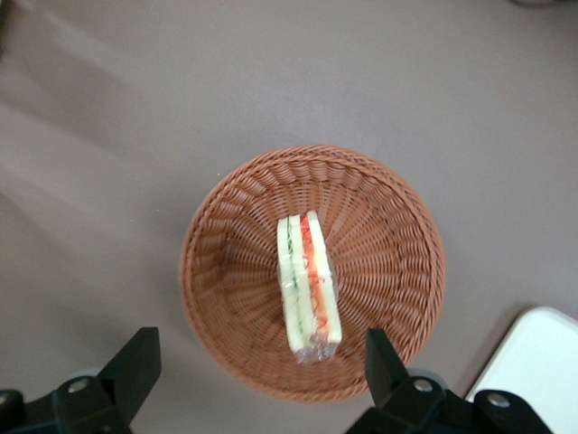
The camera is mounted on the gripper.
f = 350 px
1. Estimate the physical length of the sandwich from the picture. In centimetres, please. Use a full sentence.
End to end, the sandwich spans about 15.9 cm.
2. Compare the depth of the round reddish-brown basket and the sandwich; which is closer to the camera? Use a full sentence.
Between the round reddish-brown basket and the sandwich, the lens is nearest to the sandwich.
3. How wide is the sandwich, so I know how far to open the claw in centimetres? Use a full sentence.
The sandwich is approximately 5.4 cm in width.
